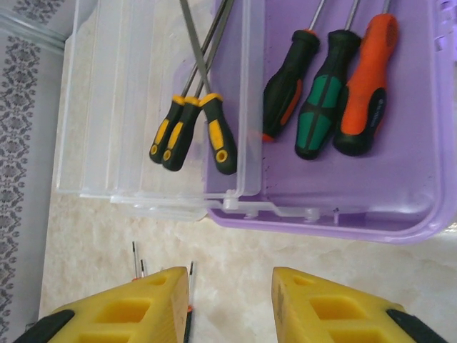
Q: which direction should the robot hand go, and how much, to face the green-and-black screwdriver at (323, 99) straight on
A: Jog 7.1 cm right and 3.2 cm up.
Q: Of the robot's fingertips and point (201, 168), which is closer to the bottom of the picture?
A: The robot's fingertips are closer to the bottom edge than point (201, 168).
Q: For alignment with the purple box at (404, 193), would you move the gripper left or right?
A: That's right.
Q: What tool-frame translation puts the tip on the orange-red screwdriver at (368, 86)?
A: 9.5 cm right, 4.4 cm up and 12.7 cm forward, relative to the hand.
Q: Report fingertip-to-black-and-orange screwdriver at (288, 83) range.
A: About 18.7 cm from the black-and-orange screwdriver at (288, 83).
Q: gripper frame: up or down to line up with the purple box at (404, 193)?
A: For pointing at the purple box at (404, 193), the required vertical shift in the gripper frame is down.
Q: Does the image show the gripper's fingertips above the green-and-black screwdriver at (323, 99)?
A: No.
